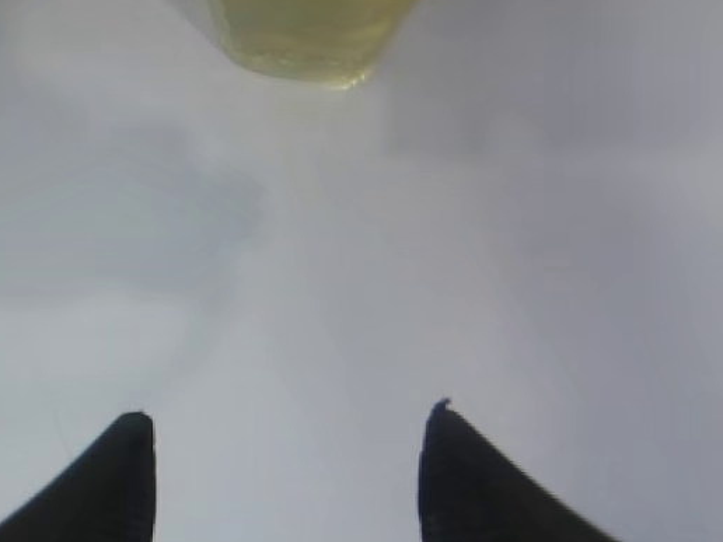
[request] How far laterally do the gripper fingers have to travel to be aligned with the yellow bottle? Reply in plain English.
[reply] 0.3 inches to the right, roughly.
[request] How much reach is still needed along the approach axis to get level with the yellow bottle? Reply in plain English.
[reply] Approximately 3.5 inches.
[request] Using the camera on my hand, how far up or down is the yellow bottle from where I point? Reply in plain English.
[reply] Moving 2.8 inches up aligns it.
